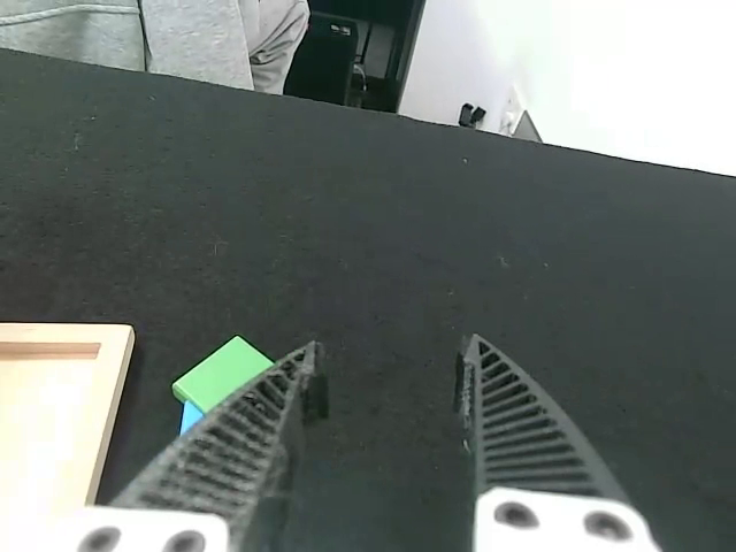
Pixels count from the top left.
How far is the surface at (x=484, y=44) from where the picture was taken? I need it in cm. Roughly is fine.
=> 96
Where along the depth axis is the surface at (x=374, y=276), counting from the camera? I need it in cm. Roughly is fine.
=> 26
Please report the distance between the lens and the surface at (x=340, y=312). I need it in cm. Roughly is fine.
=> 24
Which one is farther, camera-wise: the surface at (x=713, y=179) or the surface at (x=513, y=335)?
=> surface at (x=713, y=179)
